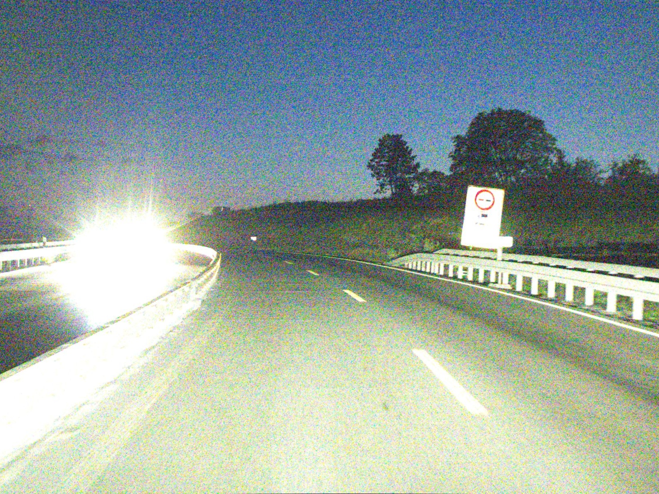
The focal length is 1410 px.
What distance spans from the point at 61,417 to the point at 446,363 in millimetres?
6459

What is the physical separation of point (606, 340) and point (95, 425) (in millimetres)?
10522

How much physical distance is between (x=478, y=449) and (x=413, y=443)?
19.8 inches

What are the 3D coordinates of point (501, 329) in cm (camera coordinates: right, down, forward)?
(268, 127, 2193)

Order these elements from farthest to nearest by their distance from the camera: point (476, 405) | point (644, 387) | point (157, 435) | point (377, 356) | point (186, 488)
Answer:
point (377, 356) → point (644, 387) → point (476, 405) → point (157, 435) → point (186, 488)

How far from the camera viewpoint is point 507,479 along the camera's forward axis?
8.68m

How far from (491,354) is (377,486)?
931 cm

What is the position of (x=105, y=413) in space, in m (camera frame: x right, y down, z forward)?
(-1.85, 1.36, 11.66)

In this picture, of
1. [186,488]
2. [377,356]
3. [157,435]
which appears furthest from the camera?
[377,356]

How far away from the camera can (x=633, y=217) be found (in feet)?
202

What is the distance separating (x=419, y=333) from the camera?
20.6 meters

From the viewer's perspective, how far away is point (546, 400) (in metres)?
12.7

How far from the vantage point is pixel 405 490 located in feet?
27.3

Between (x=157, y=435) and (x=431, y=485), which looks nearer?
(x=431, y=485)

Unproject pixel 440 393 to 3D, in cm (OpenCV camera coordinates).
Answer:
(104, 137, 1325)

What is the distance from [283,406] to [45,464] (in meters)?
3.34

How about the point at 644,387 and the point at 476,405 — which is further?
the point at 644,387

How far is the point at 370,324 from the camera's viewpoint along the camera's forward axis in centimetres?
2242

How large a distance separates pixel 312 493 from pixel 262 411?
3687 mm

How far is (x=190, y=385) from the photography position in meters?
13.8

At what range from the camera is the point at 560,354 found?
17.5 m

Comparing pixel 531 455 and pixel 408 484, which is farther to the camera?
pixel 531 455

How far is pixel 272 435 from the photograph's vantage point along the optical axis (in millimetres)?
10422
